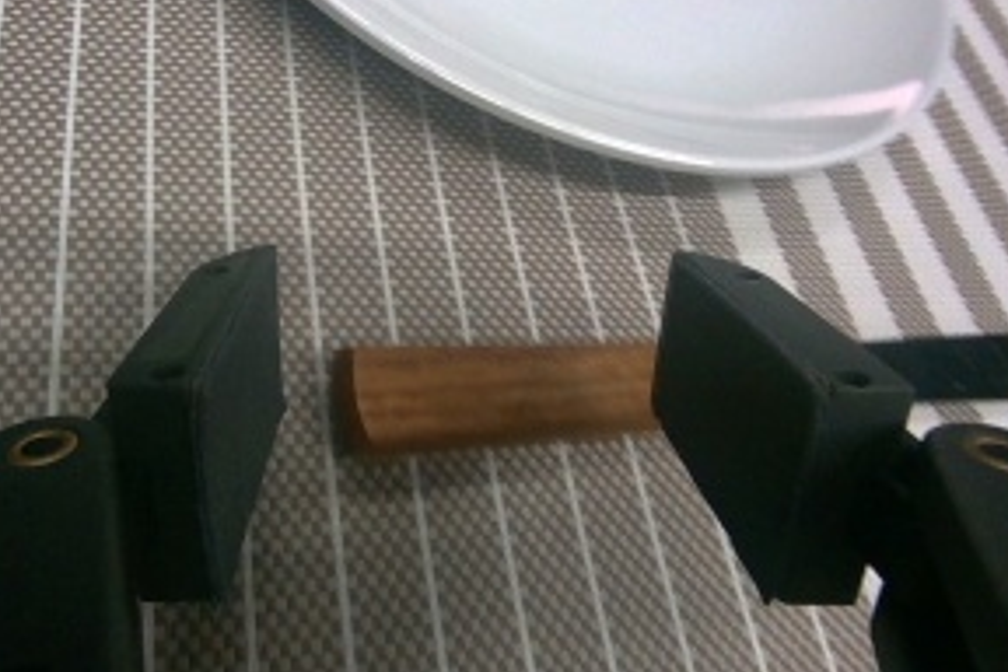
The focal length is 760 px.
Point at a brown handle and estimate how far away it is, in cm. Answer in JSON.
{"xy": [425, 397], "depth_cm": 10.7}
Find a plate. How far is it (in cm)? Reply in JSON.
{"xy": [684, 12], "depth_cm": 18.7}
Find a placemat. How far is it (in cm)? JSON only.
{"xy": [152, 120], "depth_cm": 13.2}
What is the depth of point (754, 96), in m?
0.17
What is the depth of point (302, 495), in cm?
10.9
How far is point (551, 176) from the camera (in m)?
0.15
